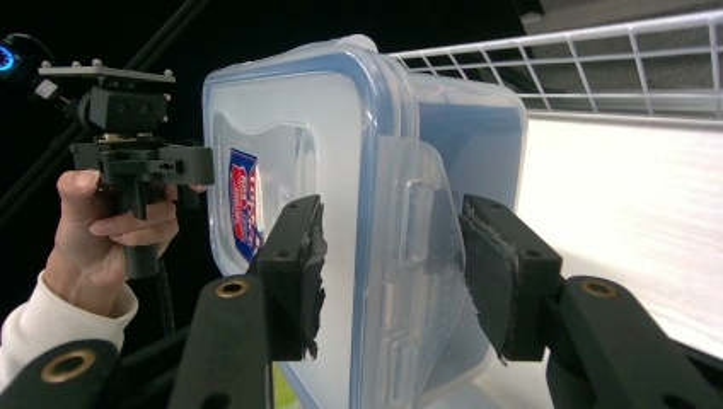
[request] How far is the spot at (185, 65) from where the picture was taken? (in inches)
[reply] About 42.1 inches
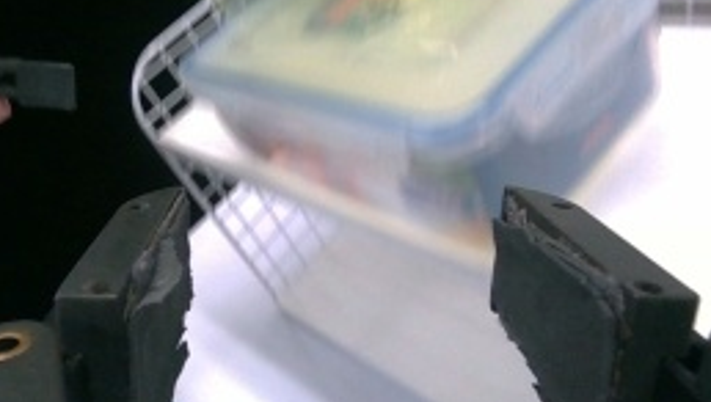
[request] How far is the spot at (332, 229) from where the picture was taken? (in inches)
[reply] About 22.3 inches
